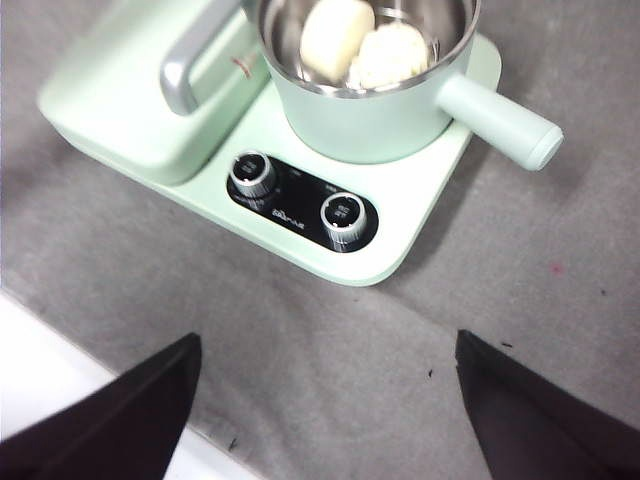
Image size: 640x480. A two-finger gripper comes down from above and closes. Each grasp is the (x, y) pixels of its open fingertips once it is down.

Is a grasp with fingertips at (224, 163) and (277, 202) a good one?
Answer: Yes

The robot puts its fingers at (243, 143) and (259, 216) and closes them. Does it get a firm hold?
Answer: Yes

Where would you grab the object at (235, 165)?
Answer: [[218, 160], [291, 198]]

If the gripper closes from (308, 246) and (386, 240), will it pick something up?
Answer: No

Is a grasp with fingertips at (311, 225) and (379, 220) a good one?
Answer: Yes

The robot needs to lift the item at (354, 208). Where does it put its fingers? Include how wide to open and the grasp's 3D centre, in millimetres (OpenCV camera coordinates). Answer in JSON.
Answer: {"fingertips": [[309, 229], [380, 214]], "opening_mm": 55, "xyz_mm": [13, -13, 342]}

